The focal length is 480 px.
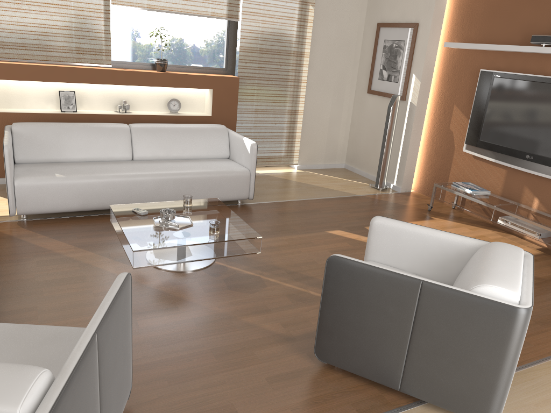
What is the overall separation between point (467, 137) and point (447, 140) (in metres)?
0.38

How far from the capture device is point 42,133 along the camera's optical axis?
4430mm

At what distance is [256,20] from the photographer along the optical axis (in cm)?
567

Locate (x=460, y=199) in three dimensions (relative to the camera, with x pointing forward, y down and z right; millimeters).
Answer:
(5256, -80, 2036)

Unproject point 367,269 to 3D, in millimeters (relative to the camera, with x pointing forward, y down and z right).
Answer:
(2250, 298, 433)

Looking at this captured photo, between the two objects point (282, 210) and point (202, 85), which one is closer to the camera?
point (282, 210)

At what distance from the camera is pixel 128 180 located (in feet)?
14.1

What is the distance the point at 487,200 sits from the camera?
471 cm

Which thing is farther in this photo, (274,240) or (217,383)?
(274,240)

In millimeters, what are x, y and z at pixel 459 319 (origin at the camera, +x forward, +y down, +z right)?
(2094, 495, 809)

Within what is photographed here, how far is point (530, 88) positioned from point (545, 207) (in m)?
1.14

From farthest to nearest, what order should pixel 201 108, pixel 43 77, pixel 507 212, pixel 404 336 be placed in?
pixel 201 108 → pixel 43 77 → pixel 507 212 → pixel 404 336

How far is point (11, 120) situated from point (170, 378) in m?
3.65

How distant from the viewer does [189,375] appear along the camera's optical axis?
2.38m

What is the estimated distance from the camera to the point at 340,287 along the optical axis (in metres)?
2.34

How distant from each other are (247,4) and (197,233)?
3.38 metres

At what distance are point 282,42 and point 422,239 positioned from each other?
3897mm

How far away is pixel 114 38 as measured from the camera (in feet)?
17.3

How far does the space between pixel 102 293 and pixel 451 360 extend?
2.10 m

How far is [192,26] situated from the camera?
18.4 ft

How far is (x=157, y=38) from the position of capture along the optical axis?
18.0 ft

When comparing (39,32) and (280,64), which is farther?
(280,64)

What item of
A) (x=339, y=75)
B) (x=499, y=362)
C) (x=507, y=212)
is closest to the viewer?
(x=499, y=362)
